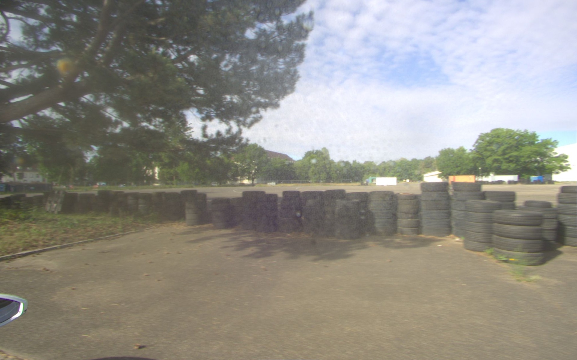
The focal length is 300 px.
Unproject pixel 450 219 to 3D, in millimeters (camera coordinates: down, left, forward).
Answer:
(799, -3945, 7202)

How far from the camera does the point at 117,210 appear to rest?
11.2 metres

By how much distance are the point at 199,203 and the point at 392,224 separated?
6.32 m

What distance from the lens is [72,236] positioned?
291 inches

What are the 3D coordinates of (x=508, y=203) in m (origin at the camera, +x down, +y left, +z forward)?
(0.40, -4.96, 6.68)

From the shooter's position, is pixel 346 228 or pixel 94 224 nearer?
pixel 346 228

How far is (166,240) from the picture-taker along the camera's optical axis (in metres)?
7.54

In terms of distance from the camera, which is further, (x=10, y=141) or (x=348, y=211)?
(x=10, y=141)

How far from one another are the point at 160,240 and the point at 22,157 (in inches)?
466

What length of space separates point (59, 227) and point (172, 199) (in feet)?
14.1

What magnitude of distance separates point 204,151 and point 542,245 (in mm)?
10683

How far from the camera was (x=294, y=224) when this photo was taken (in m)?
8.47

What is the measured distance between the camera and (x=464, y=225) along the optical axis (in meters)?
6.92

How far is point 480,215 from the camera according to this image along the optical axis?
5.62 m

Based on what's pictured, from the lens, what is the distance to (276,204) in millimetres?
8793

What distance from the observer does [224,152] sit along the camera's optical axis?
1194 cm

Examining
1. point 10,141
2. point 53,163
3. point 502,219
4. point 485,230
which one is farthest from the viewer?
point 53,163

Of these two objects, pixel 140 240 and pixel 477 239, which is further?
pixel 140 240

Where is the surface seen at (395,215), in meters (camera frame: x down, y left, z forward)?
(0.75, -2.73, 7.60)

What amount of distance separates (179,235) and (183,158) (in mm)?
5922

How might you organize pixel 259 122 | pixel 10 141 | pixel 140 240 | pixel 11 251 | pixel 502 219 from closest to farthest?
pixel 502 219 → pixel 11 251 → pixel 140 240 → pixel 259 122 → pixel 10 141

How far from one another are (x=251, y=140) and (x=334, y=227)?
6278 millimetres

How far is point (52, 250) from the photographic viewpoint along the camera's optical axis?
659 centimetres
